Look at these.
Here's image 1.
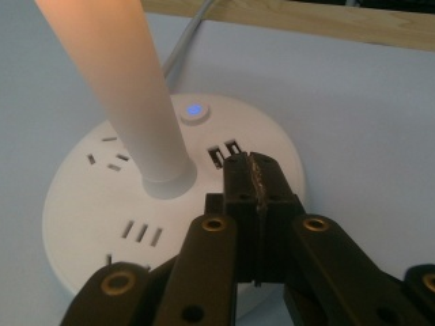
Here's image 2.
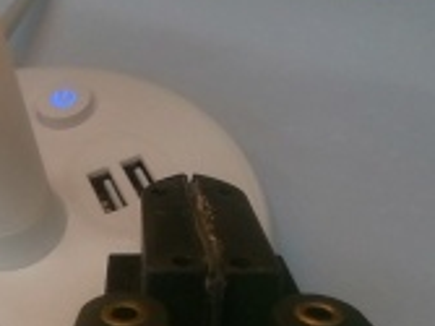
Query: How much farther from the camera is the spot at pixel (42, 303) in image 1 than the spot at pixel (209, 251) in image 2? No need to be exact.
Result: 5 cm.
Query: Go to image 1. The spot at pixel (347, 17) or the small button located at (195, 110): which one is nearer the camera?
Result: The small button located at (195, 110).
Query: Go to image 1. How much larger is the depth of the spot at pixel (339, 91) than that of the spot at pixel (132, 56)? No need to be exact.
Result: 12 cm.
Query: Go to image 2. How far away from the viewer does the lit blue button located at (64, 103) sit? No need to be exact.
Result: 15 cm.
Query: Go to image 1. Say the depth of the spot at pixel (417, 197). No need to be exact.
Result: 14 cm.
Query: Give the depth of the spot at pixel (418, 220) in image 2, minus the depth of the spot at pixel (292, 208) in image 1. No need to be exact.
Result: 9 cm.
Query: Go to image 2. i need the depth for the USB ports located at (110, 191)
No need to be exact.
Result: 13 cm.
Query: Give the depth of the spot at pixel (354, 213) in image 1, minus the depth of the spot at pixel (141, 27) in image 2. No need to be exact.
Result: -8 cm.
